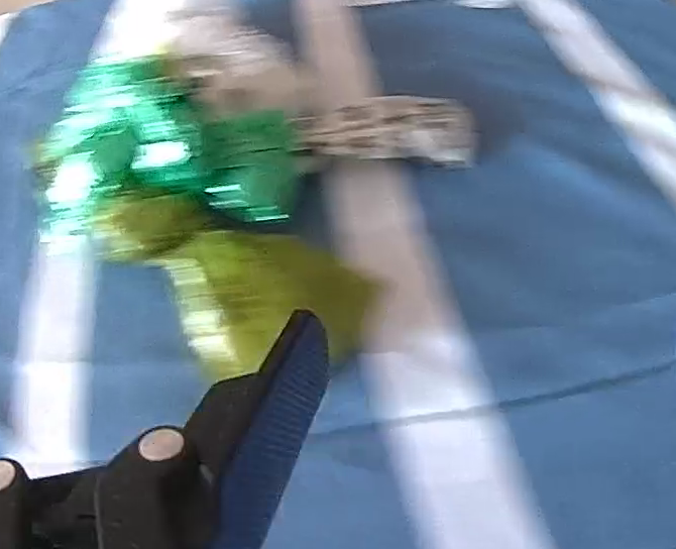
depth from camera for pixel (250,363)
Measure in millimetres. The depth is 184 millimetres.
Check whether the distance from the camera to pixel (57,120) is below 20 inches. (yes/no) Yes.
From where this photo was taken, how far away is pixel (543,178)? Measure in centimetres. Somewhere near 23.6 centimetres.
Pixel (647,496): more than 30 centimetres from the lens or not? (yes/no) No.
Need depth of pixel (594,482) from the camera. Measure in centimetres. Around 15.9 centimetres.
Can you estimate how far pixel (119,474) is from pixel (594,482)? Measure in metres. Around 0.133 metres, point to point.
